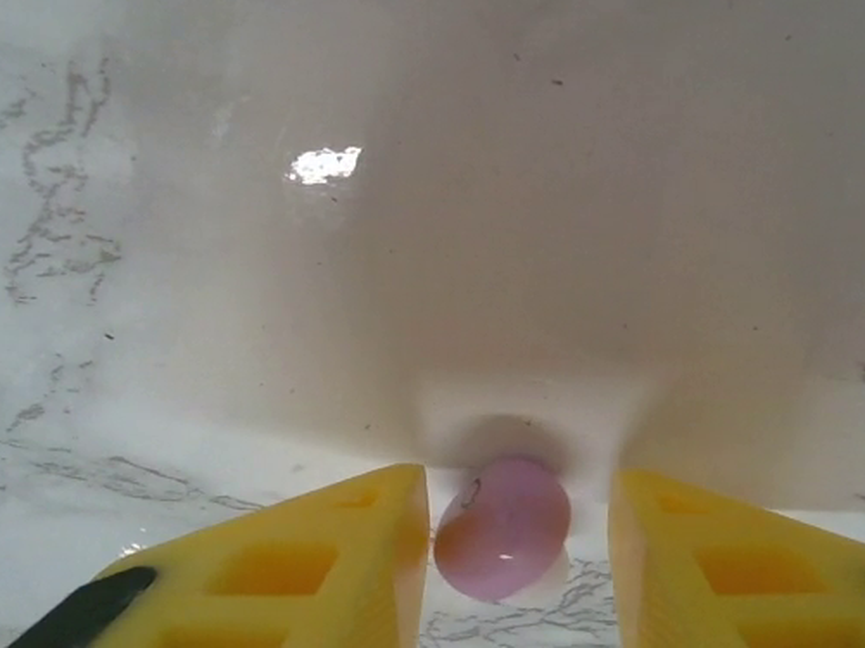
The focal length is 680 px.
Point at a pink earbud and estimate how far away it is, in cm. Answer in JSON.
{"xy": [501, 527], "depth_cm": 9.1}
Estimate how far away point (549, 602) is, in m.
0.116
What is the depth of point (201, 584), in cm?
6.2
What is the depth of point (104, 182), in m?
0.078
